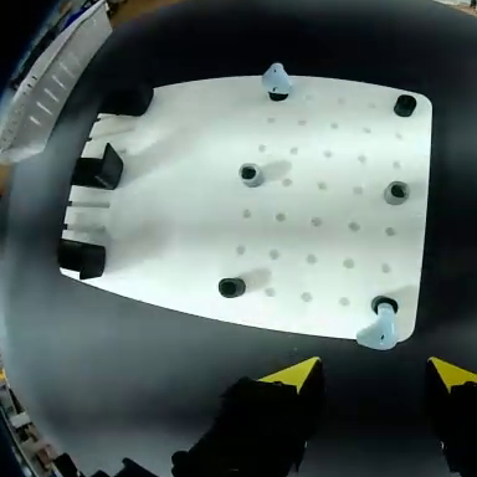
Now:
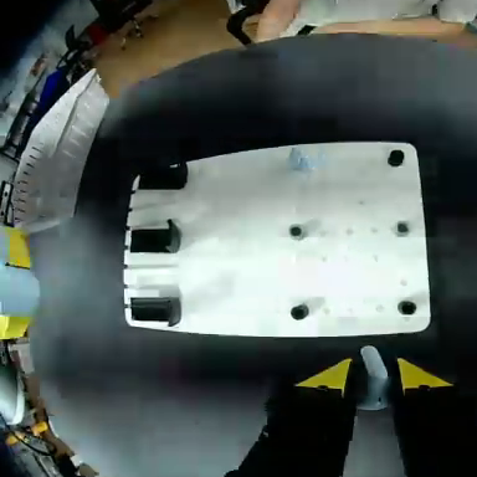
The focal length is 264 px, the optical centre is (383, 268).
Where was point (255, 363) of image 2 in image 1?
[177, 345]
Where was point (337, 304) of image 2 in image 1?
[286, 286]
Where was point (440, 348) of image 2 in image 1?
[416, 366]
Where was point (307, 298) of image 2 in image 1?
[246, 270]
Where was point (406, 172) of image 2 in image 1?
[415, 125]
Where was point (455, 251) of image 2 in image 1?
[461, 240]
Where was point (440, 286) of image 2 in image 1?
[433, 284]
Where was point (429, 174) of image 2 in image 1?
[442, 136]
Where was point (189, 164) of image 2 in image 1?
[157, 89]
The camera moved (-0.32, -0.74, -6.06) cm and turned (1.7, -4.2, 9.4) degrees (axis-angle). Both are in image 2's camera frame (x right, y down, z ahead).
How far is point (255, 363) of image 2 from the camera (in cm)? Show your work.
Match in image 1: (177, 345)
Lens distortion: too large to triangulate
Estimated depth ≈ 18.9 cm
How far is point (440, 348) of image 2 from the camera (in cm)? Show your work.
Match in image 1: (416, 366)
Lens distortion: too large to triangulate
Estimated depth ≈ 21.0 cm
